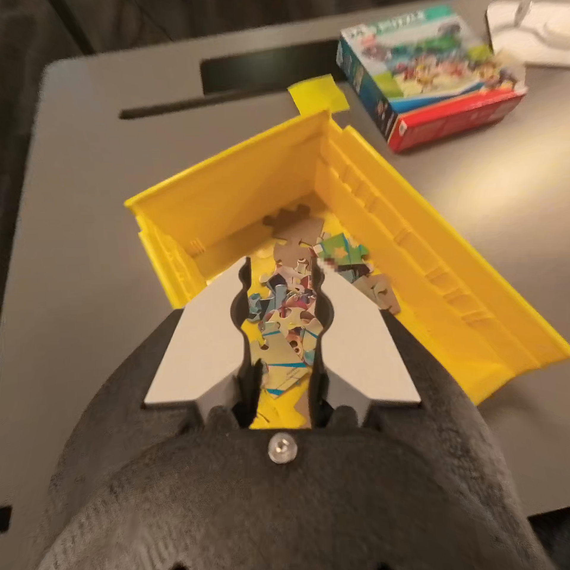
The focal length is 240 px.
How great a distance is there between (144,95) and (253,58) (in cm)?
19.7

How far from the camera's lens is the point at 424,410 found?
0.200 ft

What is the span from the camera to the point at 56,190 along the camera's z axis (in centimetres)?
33.8

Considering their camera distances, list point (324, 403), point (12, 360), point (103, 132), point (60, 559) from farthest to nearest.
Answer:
1. point (103, 132)
2. point (12, 360)
3. point (324, 403)
4. point (60, 559)

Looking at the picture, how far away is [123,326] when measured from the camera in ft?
0.897

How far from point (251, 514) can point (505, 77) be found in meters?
0.527

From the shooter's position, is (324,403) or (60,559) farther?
(324,403)

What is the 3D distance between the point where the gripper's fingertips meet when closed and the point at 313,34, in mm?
525

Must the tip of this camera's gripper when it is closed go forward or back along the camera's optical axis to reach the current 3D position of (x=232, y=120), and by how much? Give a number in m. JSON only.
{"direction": "forward", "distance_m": 0.221}

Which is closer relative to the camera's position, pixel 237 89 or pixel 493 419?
pixel 493 419

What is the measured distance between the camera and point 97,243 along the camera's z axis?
0.309 m

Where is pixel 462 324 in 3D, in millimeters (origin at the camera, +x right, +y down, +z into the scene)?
(165, 37, 222)

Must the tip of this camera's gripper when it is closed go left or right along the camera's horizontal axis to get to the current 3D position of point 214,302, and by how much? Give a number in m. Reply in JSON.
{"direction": "left", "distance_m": 0.029}

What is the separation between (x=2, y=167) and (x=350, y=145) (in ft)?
6.392

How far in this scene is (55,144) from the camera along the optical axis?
0.366 metres

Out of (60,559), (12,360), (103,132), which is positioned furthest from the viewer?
(103,132)

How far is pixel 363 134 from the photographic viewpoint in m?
0.355

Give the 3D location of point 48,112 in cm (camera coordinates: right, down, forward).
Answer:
(-38.3, -27.9, 38.8)

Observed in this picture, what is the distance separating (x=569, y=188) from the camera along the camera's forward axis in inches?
12.30

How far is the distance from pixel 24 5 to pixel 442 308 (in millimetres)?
3355

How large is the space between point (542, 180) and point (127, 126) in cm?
60.1

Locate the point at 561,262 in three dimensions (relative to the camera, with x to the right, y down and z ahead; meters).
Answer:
(0.325, -0.026, 0.281)

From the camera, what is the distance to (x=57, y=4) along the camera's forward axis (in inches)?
17.75

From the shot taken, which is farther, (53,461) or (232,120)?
(232,120)

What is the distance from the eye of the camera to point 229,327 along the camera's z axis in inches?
3.36

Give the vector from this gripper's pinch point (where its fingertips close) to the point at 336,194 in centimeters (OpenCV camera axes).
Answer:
(6.1, -9.4, 13.6)

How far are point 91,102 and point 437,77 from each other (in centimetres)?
53.2
